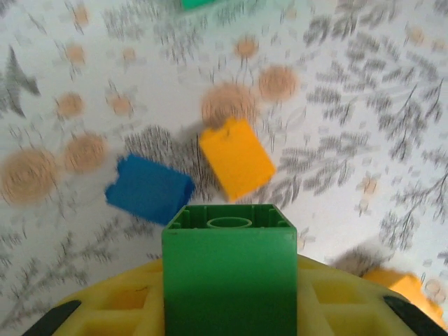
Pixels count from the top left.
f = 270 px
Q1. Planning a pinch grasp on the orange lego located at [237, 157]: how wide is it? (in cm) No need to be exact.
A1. 3

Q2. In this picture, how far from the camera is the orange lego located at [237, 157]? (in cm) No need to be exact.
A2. 16

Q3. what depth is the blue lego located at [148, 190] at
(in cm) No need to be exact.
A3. 15

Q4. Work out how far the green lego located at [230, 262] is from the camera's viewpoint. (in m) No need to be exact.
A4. 0.06

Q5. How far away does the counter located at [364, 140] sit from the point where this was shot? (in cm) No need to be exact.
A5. 19

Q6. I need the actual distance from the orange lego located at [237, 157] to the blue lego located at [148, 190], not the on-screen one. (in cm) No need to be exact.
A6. 5

